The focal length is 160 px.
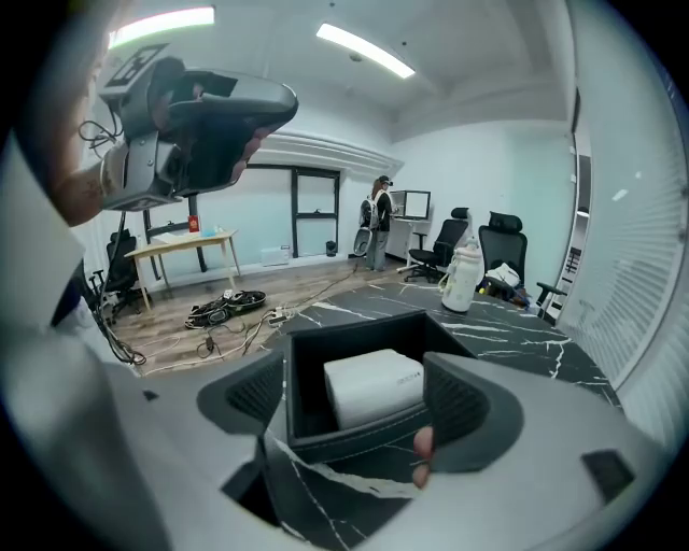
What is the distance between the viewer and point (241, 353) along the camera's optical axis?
1.01 metres

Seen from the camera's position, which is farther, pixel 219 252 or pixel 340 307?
pixel 219 252

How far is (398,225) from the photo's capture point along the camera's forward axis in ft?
10.64

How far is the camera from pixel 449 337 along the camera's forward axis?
188 millimetres

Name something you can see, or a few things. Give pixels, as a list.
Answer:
- container [355, 440]

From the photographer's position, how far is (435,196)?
2.46 m

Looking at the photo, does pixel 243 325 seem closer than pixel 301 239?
Yes

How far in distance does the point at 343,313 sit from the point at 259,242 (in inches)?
113.91

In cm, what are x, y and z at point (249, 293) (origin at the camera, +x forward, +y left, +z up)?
(162.7, 114.1, -22.3)

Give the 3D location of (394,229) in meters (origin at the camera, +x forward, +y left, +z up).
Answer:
(3.369, -0.937, 0.945)

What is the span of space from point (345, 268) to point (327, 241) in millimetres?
858

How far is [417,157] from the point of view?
2.56 metres

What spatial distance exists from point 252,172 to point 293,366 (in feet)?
10.38

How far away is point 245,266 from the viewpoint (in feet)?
8.51

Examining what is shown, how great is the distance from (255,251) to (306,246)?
991 millimetres

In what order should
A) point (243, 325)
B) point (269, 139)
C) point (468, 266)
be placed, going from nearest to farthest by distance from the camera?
point (468, 266) < point (243, 325) < point (269, 139)

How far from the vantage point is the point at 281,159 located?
2200 millimetres

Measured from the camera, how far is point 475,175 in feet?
5.95
